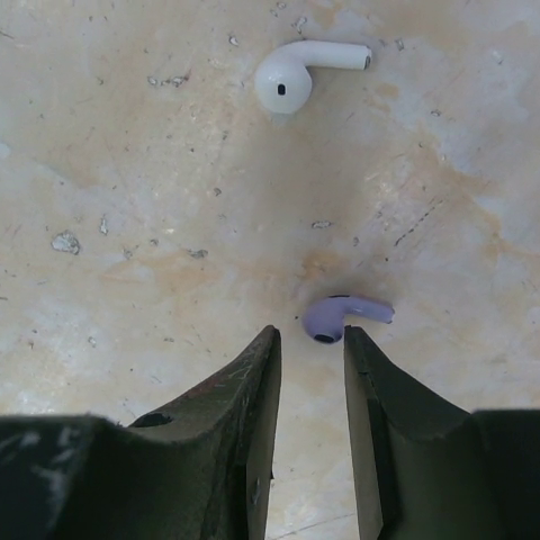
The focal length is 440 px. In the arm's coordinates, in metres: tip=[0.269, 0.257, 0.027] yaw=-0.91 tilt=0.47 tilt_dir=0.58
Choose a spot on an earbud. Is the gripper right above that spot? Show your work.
Earbud: at (282, 78)
Going straight down, the gripper lands at: (314, 319)
Error right in the picture: about -0.009 m
Error up in the picture: about 0.079 m
Picture right, in the arm's axes = (cos(yaw), sin(yaw)) = (cos(-0.91), sin(-0.91)) = (0.614, -0.790)
Picture up, in the arm's axes = (-sin(yaw), cos(yaw)) = (0.790, 0.614)
Move = error right * picture right + error up * picture up = -0.009 * (0.614, -0.790) + 0.079 * (0.790, 0.614) = (0.057, 0.056) m
Goal = tip + move = (0.269, 0.257) + (0.057, 0.056) = (0.326, 0.313) m
Distance to move = sqrt(0.057^2 + 0.056^2) = 0.080 m
Lined up (within 0.02 m)? 0.080 >= 0.02, so no
